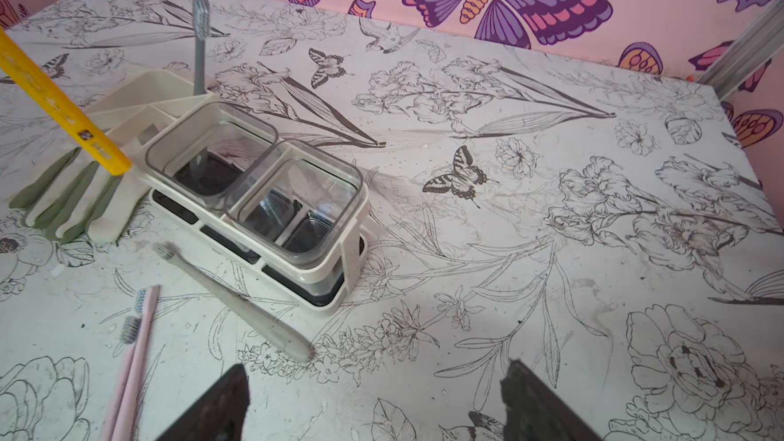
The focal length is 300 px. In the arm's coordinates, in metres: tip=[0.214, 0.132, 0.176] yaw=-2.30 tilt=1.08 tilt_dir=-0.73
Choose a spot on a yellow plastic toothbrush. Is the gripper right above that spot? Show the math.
Yellow plastic toothbrush: at (26, 72)
Spot straight below the gripper: (377, 415)
Error right in the picture ≈ -0.185 m
Error up in the picture ≈ 0.131 m
Picture right, in the arm's axes = (cos(yaw), sin(yaw)) = (cos(-2.30), sin(-2.30)) = (-0.666, -0.746)
Picture up, in the arm's axes = (-sin(yaw), cos(yaw)) = (0.746, -0.666)
Move = error right × picture right + error up × picture up = -0.185 × (-0.666, -0.746) + 0.131 × (0.746, -0.666) = (0.221, 0.051) m
New position = tip + move = (0.214, 0.132) + (0.221, 0.051) = (0.435, 0.183) m
Distance to move = √(0.221² + 0.051²) = 0.227 m
Lined up (within 0.02 m)? 0.227 ≥ 0.02, so no
